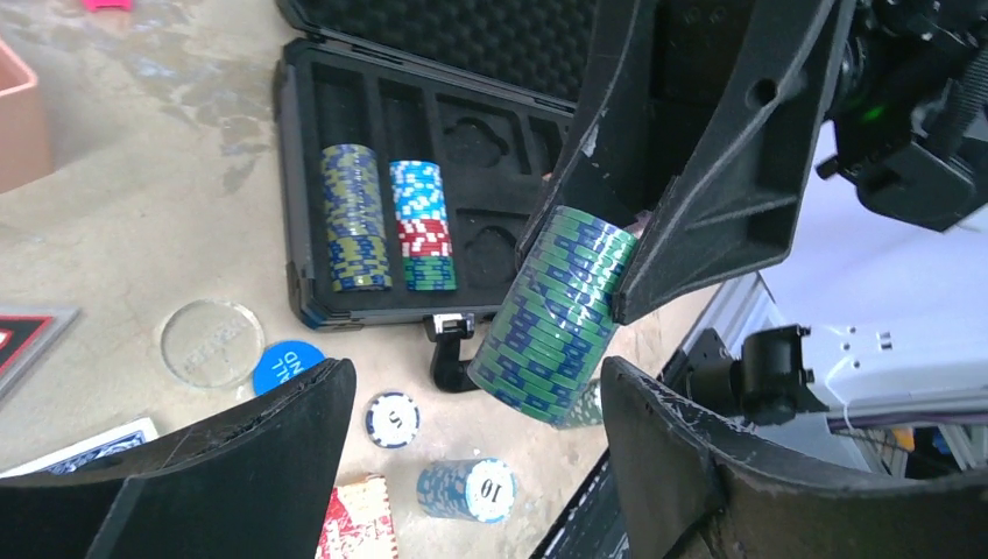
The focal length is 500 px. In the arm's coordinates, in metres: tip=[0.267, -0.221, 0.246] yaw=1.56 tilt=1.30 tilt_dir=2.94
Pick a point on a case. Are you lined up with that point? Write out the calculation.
Case: at (437, 80)
Where the gripper would land, going straight down: (282, 441)
Offset right in the image ≈ 0.063 m
Offset up in the image ≈ 0.293 m
Image right, in the arm's axes = (cos(yaw), sin(yaw)) = (cos(1.56), sin(1.56)) = (0.011, 1.000)
Image up, in the arm's axes = (-sin(yaw), cos(yaw)) = (-1.000, 0.011)
Move = offset right × image right + offset up × image up = 0.063 × (0.011, 1.000) + 0.293 × (-1.000, 0.011) = (-0.292, 0.066) m
Goal = tip + move = (0.267, -0.221) + (-0.292, 0.066) = (-0.025, -0.155) m
Length of the move = √((-0.292)² + 0.066²) = 0.299 m
Lined up (within 0.02 m)? 0.299 ≥ 0.02, so no
